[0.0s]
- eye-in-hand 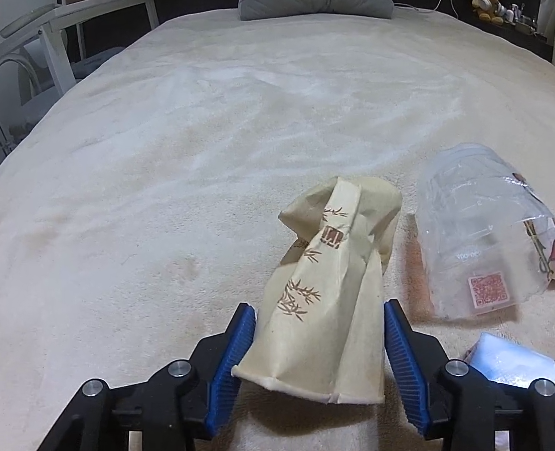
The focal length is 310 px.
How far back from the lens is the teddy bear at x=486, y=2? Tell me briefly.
About 112.7 cm.
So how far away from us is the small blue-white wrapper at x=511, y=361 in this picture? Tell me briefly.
Close to 9.1 cm.
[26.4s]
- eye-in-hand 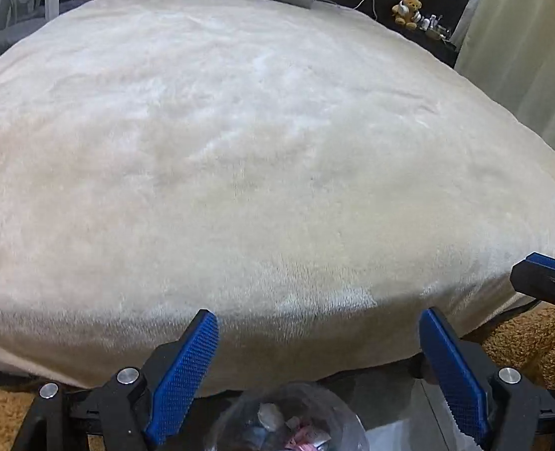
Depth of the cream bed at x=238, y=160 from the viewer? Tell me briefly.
Its depth is about 24.3 cm.
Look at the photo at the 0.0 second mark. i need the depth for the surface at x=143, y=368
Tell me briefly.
Maybe 12.3 cm.
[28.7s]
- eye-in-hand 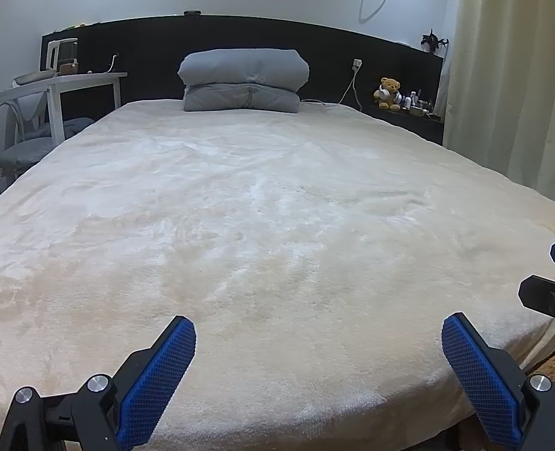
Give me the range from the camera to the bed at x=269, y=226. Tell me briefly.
Maybe 39.8 cm.
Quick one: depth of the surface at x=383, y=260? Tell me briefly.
Estimated at 33.8 cm.
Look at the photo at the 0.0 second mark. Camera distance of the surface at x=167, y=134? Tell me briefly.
Around 28.2 cm.
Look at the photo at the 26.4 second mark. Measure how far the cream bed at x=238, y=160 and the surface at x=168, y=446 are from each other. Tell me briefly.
Best guess: 53.1 cm.
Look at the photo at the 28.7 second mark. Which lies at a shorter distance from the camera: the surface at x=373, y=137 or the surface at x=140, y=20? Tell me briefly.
The closer one is the surface at x=373, y=137.
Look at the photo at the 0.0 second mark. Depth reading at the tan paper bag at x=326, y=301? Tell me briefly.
Looks like 8.1 cm.
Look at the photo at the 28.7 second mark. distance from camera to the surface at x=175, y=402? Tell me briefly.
Depth: 19.4 cm.
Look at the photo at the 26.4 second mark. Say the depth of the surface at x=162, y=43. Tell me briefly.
Maybe 40.1 cm.
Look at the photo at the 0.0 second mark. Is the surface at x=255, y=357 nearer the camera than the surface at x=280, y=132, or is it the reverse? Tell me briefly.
Closer: the surface at x=255, y=357
